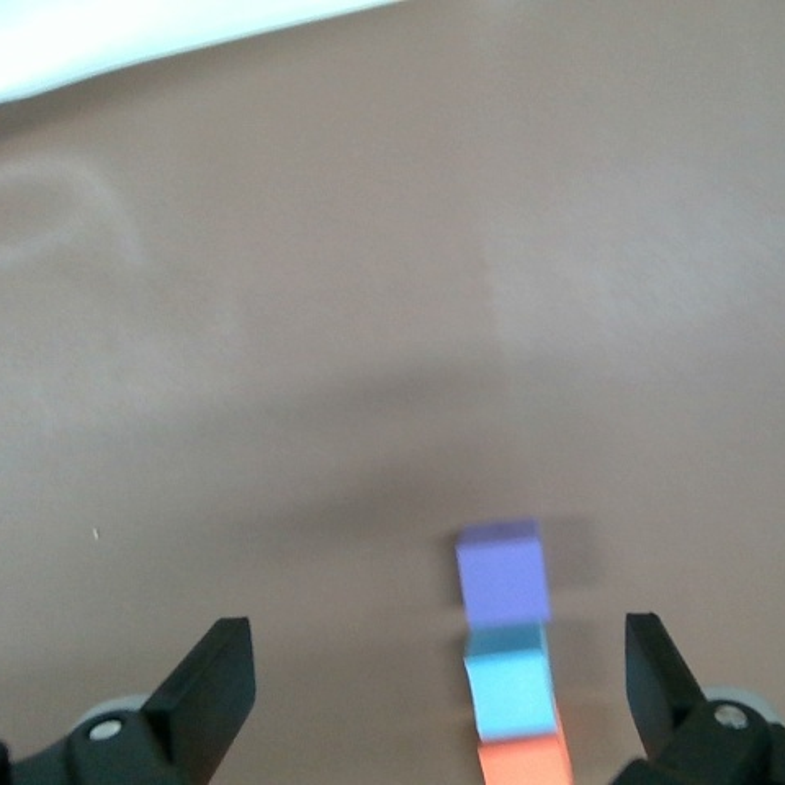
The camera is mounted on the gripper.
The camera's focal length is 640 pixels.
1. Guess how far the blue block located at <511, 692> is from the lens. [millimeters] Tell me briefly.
Looks like 470 millimeters.
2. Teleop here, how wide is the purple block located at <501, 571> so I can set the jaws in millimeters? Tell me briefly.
Just about 63 millimeters.
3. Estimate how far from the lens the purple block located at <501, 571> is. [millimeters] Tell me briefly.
461 millimeters.
